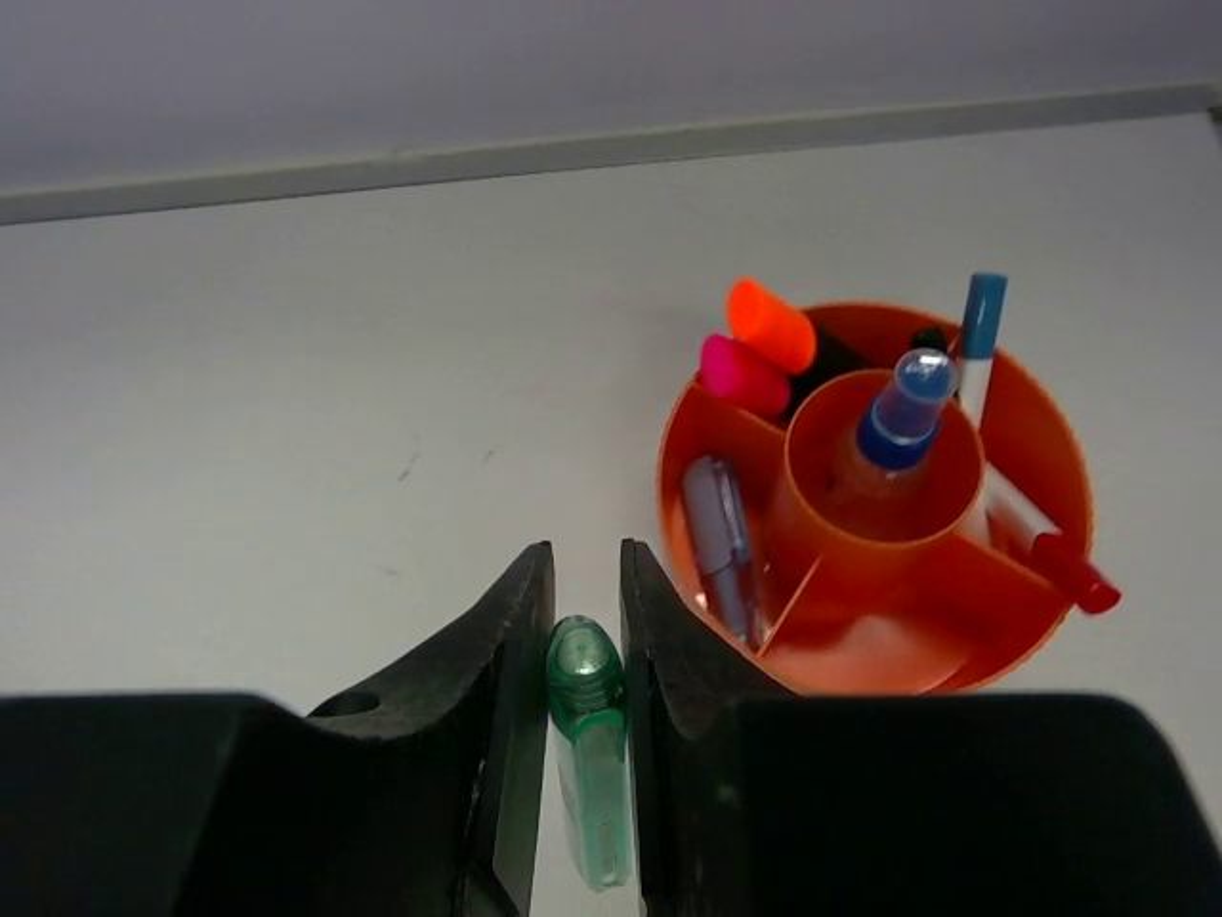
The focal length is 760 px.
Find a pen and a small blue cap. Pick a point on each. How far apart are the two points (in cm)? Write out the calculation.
Pen: at (711, 488), depth ≈ 28.4 cm
Small blue cap: at (986, 291), depth ≈ 26.4 cm
Offset across the image ≈ 11.7 cm
Depth offset = 28.4 − 26.4 = 2.0 cm
Total distance = √(offset across the image² + depth offset²) = √(11.7² + 2.0²) = 11.9 cm
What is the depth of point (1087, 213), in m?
0.414
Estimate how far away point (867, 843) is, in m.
0.030
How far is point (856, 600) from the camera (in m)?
0.270
